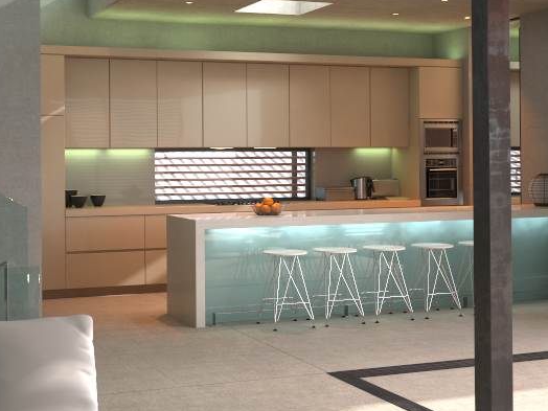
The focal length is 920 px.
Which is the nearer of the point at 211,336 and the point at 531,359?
the point at 531,359

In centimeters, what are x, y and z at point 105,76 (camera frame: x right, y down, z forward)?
(-178, -136, 961)

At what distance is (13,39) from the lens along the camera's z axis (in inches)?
276

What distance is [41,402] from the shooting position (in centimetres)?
306

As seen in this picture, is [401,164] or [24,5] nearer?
[24,5]

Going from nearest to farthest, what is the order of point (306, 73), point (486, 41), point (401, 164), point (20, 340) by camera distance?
1. point (20, 340)
2. point (486, 41)
3. point (306, 73)
4. point (401, 164)

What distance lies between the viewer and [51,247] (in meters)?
9.24

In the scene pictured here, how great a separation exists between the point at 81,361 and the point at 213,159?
7.65 metres

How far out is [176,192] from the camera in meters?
10.6

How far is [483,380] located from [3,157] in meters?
4.19

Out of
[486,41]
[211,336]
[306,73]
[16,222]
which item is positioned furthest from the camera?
[306,73]

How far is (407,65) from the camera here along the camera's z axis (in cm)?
1087

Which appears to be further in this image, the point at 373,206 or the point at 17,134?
the point at 373,206

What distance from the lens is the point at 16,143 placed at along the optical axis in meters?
7.06

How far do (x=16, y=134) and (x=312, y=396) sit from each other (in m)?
3.16

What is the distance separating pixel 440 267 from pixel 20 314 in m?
5.78

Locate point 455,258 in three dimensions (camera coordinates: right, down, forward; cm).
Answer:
(171, 50, 897)

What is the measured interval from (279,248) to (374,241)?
3.14 feet

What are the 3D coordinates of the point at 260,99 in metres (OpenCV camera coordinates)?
(-0.15, -1.19, 10.35)

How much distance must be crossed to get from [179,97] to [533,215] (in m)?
3.83

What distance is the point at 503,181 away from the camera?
4.35m

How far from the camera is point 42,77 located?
29.9ft

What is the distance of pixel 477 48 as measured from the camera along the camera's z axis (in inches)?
171
